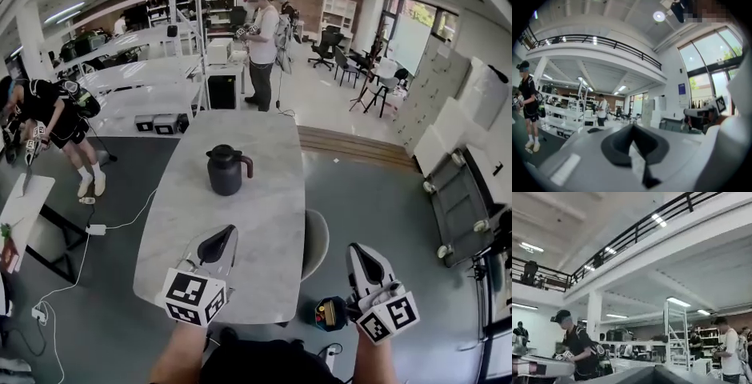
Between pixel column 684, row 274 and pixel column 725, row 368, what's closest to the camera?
The closer one is pixel column 725, row 368.
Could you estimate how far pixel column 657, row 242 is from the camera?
Estimated at 2.11 m.
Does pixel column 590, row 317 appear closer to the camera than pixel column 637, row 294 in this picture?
Yes.
